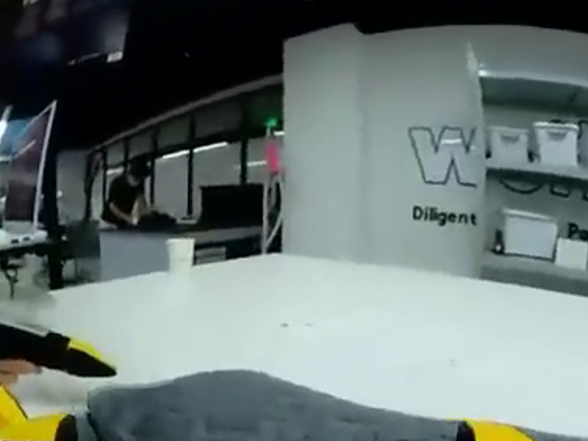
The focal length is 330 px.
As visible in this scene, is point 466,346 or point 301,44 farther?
point 301,44

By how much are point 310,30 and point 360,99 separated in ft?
2.855

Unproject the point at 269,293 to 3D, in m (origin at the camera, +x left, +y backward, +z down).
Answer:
(0.046, -0.626, 0.139)

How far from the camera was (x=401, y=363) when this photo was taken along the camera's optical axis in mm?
333

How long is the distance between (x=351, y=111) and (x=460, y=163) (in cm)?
95.1

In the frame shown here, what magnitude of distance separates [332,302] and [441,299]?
23.3cm

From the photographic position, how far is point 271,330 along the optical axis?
428 millimetres

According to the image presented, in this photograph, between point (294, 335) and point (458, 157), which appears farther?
point (458, 157)

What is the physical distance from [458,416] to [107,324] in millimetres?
450

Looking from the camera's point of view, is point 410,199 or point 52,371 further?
point 410,199

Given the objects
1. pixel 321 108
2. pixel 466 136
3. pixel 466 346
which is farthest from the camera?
pixel 321 108

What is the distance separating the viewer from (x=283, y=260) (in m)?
1.020

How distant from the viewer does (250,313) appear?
1.623ft

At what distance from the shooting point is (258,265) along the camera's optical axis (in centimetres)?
93.4

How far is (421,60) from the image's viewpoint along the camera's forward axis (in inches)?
93.80

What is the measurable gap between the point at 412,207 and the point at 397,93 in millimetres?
937

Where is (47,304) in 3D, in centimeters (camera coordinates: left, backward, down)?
(44.1, -46.3, 13.7)

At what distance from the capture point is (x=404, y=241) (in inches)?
98.65

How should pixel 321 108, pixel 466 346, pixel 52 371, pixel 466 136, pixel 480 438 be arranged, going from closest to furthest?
pixel 480 438, pixel 52 371, pixel 466 346, pixel 466 136, pixel 321 108

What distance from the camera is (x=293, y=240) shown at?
2816 millimetres

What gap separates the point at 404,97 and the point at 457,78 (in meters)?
0.489

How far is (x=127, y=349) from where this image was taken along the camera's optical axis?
332 mm

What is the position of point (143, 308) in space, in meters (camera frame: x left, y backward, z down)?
(0.243, -0.484, 0.139)
